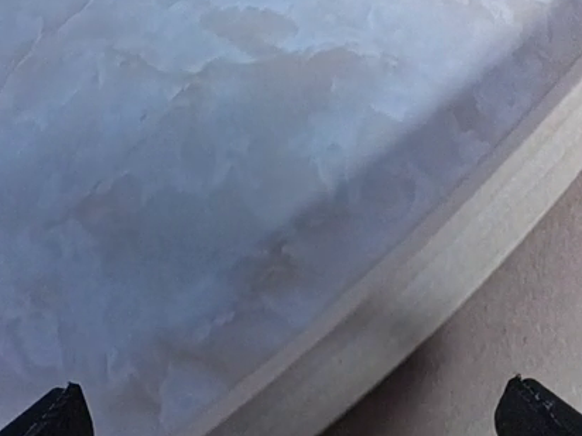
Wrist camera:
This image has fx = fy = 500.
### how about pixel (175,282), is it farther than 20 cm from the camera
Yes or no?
No.

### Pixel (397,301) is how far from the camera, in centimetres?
12.4 cm.

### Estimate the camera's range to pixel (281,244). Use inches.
5.5 in.

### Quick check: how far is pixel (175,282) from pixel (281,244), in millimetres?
32 mm.

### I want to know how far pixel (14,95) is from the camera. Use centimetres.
13.7 cm.

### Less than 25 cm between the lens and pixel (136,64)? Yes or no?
Yes.

